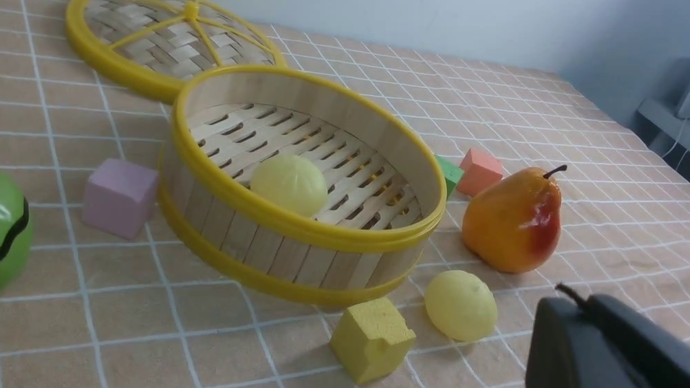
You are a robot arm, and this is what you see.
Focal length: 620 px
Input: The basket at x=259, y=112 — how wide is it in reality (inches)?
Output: About 7.9 in.
